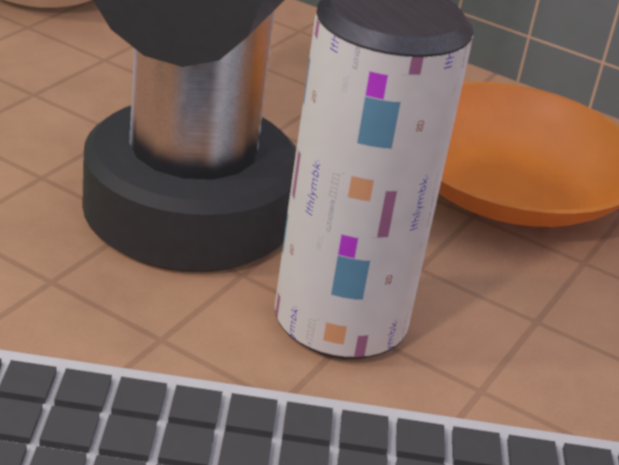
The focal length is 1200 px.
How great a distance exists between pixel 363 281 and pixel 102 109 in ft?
0.705

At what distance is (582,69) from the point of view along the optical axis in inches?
31.46

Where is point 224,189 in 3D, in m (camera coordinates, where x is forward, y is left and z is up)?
(0.480, 0.034, 0.017)

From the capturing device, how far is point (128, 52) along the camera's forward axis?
64.5 cm

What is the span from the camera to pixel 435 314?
0.488 metres

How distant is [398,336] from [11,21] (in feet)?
1.056

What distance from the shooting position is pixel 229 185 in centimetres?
48.2

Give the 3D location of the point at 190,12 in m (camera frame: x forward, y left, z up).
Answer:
(0.429, 0.042, 0.078)

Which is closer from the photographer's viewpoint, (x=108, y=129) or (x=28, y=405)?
(x=28, y=405)

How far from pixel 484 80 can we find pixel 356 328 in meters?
0.269

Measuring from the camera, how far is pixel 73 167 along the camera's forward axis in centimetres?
54.4

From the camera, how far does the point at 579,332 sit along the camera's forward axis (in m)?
0.490

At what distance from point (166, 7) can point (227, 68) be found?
38 millimetres

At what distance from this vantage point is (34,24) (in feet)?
2.160

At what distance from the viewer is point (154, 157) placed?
48.2 cm

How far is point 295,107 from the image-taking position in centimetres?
61.7

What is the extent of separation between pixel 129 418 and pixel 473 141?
0.273m

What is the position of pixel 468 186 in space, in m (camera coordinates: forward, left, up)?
(0.566, -0.075, 0.022)
